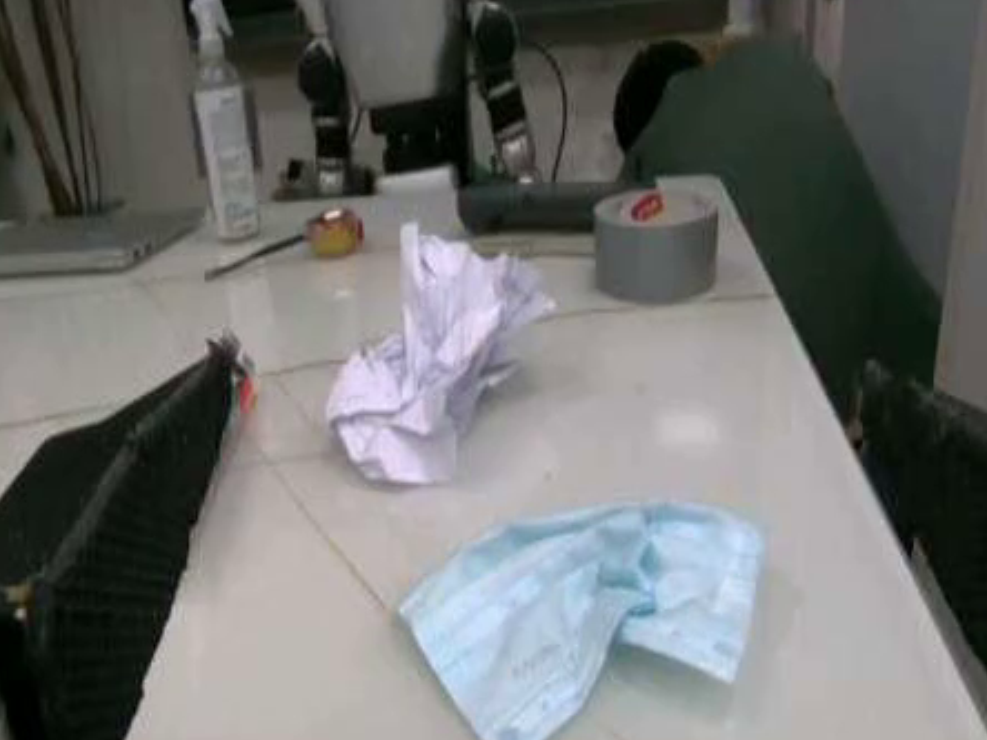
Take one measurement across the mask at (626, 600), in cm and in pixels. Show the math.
True size ~ 14.0 cm
Endpoints: (435, 677), (761, 547)
Apparent size = sqrt((761 - 435)**2 + (677 - 547)**2) = 351 px
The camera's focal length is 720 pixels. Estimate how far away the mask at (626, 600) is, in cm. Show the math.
Depth = focal length * true size / apparent size = 720 * 14.0 / 351 = 28.7 cm
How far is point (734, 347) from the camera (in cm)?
49.9
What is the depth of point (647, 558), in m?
0.309
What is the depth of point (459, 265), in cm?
49.3
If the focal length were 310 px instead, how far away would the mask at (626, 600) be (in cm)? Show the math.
Depth = focal length * true size / apparent size = 310 * 14.0 / 351 = 12.4 cm
